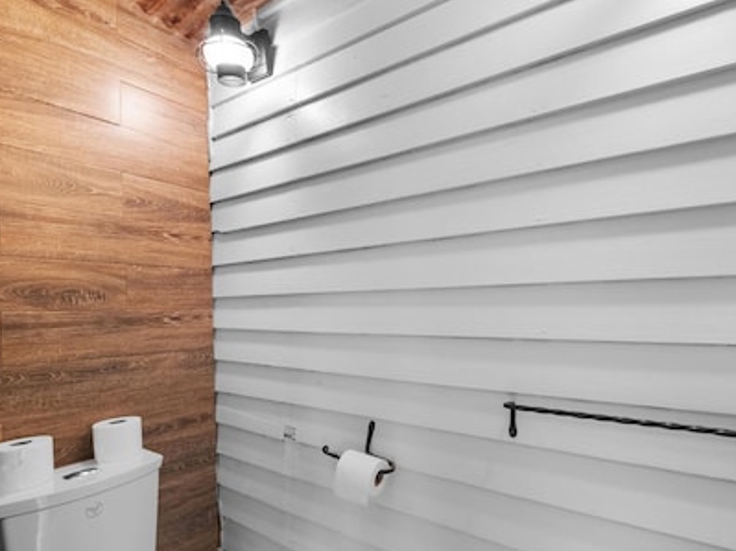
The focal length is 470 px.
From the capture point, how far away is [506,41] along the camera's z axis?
47.9 inches

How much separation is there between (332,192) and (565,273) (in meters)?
0.84

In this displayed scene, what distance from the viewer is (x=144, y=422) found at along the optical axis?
71.2 inches

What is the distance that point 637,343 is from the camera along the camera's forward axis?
39.6 inches

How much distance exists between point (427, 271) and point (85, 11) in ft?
4.81

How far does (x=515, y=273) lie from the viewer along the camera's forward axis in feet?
3.93

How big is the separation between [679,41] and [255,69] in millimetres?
1412

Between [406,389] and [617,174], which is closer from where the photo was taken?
[617,174]

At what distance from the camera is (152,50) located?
192cm

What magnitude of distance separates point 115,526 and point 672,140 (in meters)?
1.85

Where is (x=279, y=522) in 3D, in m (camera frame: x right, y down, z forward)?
(-0.33, 0.95, 1.79)

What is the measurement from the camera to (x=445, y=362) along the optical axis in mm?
1334

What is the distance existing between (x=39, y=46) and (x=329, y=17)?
908 millimetres

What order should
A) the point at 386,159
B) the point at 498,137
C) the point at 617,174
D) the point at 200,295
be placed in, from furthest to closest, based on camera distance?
the point at 200,295, the point at 386,159, the point at 498,137, the point at 617,174

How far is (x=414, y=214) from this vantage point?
1.41 meters

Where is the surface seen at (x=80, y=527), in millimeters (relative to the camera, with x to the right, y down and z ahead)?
(-826, 740, 1419)

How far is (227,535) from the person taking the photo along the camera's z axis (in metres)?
2.01

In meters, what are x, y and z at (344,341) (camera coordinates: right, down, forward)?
(-0.07, 0.23, 1.60)

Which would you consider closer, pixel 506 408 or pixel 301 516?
pixel 506 408

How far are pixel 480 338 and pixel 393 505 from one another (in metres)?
0.62

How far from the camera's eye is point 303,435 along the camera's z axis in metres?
1.72

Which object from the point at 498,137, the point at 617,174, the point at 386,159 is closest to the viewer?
the point at 617,174

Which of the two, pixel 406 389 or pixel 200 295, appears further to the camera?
pixel 200 295
